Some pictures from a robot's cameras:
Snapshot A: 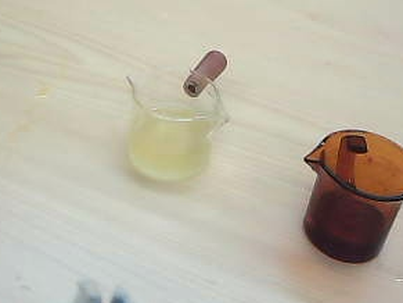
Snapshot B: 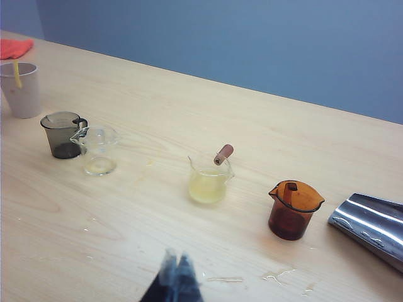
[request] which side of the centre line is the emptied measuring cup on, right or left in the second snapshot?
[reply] right
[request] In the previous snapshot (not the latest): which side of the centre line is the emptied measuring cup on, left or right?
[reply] right
